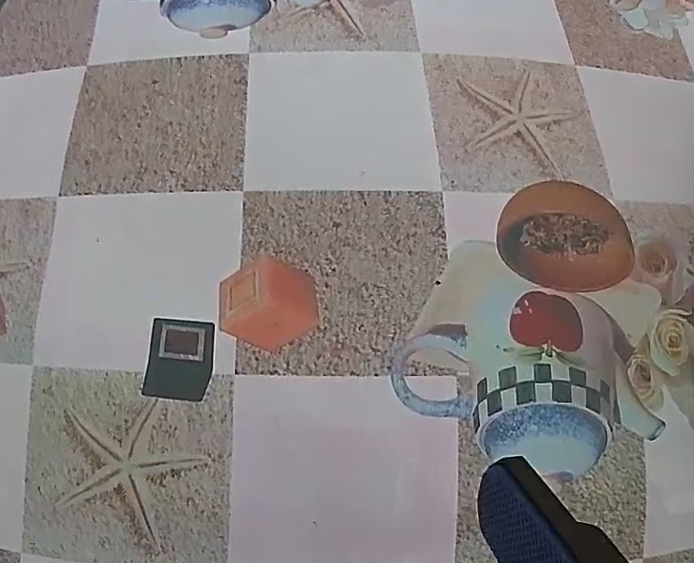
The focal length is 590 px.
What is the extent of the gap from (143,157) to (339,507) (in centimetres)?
13.4

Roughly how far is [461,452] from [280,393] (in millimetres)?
57

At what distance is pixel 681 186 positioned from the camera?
20.4 centimetres

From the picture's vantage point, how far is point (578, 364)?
0.589ft

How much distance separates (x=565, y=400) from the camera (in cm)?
17.5

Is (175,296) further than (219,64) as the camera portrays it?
No

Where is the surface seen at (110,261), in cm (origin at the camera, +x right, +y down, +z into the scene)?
(-7.7, -0.6, 18.1)

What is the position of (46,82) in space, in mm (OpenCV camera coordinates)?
(-119, -82, 205)

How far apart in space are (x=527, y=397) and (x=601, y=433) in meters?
0.030

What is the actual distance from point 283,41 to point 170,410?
144 mm

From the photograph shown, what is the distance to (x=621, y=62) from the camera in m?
0.222

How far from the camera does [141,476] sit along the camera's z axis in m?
0.160

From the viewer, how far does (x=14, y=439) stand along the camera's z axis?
160 millimetres

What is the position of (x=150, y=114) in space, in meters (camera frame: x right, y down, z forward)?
(-0.071, -0.062, 0.201)

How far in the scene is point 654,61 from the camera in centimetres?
22.4

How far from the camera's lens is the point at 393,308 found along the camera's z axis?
0.595ft

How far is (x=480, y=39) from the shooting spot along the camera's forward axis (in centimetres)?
22.0

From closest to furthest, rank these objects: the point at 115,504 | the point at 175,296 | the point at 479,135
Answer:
the point at 115,504
the point at 175,296
the point at 479,135

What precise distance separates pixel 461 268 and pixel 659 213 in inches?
3.39

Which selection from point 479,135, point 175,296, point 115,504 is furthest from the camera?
point 479,135

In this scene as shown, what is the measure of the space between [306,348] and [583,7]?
19.5 centimetres

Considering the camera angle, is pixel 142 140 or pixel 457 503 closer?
pixel 457 503

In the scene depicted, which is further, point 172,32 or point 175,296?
point 172,32
